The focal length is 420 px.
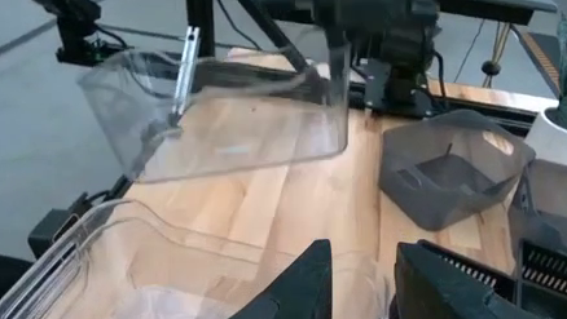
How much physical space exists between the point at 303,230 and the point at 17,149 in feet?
5.91

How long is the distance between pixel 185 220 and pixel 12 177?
1555 millimetres

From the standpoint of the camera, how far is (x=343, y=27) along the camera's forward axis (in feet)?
1.38

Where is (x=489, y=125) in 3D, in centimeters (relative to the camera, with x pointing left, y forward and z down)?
(-32.4, 62.5, -5.4)

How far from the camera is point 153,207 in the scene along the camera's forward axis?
54.4 cm

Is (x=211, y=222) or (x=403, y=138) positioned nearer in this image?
(x=211, y=222)

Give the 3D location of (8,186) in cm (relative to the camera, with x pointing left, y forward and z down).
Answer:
(105.7, 172.3, 10.9)

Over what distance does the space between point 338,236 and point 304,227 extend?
4.5 centimetres

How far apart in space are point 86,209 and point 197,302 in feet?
0.59

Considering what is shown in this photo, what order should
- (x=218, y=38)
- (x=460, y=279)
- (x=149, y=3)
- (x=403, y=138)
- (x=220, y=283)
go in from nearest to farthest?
1. (x=460, y=279)
2. (x=220, y=283)
3. (x=403, y=138)
4. (x=218, y=38)
5. (x=149, y=3)

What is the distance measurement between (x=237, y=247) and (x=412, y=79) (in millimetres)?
449

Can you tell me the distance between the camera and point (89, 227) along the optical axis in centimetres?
41.8

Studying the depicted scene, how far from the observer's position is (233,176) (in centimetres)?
60.5

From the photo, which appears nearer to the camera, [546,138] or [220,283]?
[220,283]

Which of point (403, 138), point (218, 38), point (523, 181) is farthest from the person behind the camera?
point (218, 38)

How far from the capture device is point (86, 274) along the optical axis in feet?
1.44

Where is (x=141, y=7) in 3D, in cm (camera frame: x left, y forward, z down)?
(105.4, 332.8, -114.6)

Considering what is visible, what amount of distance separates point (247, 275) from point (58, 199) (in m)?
1.46

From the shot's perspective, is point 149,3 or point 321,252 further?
point 149,3

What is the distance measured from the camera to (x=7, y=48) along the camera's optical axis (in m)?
2.63

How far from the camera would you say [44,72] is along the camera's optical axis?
2440 millimetres

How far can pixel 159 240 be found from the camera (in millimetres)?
499

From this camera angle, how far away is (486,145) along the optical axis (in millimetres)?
637
